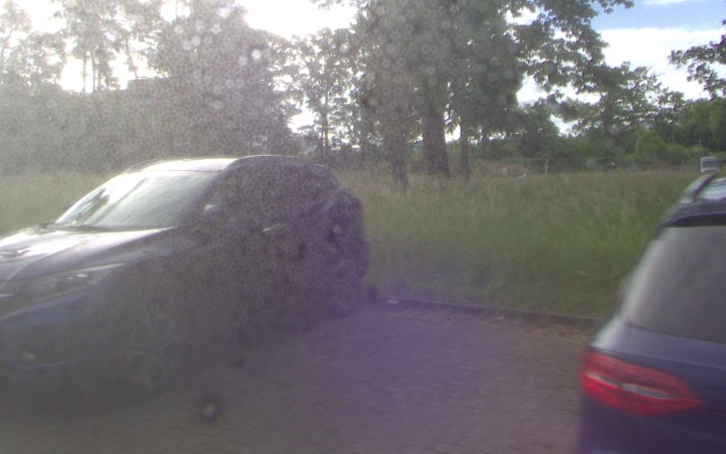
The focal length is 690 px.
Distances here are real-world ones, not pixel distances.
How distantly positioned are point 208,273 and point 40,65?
8154 cm

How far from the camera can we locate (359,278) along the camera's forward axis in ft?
23.4

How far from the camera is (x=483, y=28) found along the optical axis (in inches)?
1247

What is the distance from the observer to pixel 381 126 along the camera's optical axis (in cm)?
2868

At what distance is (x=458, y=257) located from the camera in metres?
8.20

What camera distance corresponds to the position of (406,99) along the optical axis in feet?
80.1

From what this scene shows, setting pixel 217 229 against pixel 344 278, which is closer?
pixel 217 229

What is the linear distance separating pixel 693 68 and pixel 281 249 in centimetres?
1775

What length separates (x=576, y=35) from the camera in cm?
2687

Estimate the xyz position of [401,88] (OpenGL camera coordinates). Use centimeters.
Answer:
(133, 466, -2409)

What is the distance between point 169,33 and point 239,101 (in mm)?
9812

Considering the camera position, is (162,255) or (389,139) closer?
(162,255)

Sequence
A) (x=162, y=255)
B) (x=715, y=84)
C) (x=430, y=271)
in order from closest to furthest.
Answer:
(x=162, y=255) → (x=430, y=271) → (x=715, y=84)

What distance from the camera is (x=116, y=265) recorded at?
4.42 meters

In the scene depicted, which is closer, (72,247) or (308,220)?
(72,247)

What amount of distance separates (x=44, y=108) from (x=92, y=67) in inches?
677

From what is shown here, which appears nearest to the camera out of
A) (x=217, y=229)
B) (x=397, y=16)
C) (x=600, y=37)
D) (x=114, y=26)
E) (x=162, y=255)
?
(x=162, y=255)

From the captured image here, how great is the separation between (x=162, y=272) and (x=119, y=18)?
6205 centimetres

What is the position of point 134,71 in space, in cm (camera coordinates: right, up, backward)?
(-2093, 1360, -6109)

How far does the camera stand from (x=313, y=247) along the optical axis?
637cm

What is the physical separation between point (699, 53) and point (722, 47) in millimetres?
855

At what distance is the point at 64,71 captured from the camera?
246ft

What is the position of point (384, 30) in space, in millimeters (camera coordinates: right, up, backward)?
(716, 6441, -23346)
